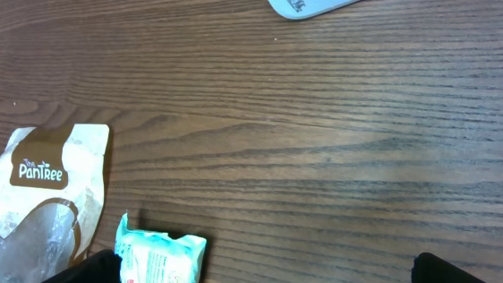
> In the hand cam, gripper up or down to aim squarely at the small packet at (160, 272)?
Down, in the camera frame.
> Relative to my gripper, is the small packet at (160, 272) on the left or the right?
Left, that's it.
